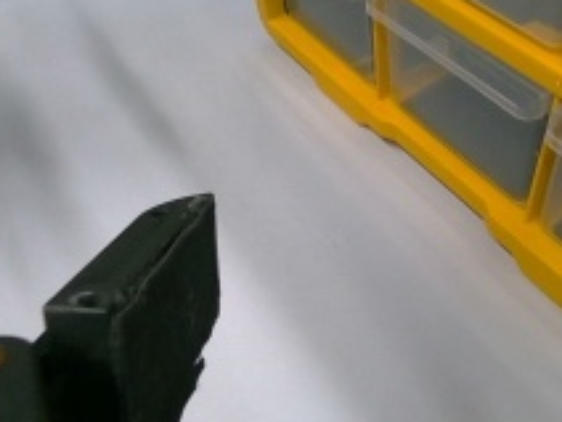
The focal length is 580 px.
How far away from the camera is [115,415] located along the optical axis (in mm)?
71

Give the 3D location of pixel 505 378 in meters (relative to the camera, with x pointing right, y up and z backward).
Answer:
(0.103, -0.077, -0.257)

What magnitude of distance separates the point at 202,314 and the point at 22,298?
27.2 centimetres

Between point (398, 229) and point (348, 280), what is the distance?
4.2 cm

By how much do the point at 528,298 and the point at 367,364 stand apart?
0.088 m

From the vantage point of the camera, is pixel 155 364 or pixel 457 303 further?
pixel 457 303

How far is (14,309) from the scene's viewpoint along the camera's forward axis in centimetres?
33.1

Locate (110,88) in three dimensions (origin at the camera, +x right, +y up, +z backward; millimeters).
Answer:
(-122, 89, -436)

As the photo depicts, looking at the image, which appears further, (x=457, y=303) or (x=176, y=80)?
(x=176, y=80)

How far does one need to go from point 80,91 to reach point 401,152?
0.241 metres

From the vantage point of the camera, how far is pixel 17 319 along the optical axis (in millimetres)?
325

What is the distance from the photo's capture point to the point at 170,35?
470 millimetres

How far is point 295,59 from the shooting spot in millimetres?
428

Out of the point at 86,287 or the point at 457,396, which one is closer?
the point at 86,287

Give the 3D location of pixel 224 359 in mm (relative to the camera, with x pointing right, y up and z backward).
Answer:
(-26, -72, -290)

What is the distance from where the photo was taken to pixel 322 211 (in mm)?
336

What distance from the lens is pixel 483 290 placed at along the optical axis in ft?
0.935

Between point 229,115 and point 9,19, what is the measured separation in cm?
24.4

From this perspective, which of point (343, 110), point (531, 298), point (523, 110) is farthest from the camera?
point (343, 110)

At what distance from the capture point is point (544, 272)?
267 mm

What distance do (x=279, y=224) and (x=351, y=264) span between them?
50 millimetres

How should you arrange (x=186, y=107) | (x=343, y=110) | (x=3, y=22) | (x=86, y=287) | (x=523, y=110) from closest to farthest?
(x=86, y=287), (x=523, y=110), (x=343, y=110), (x=186, y=107), (x=3, y=22)

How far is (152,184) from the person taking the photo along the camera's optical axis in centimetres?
37.1
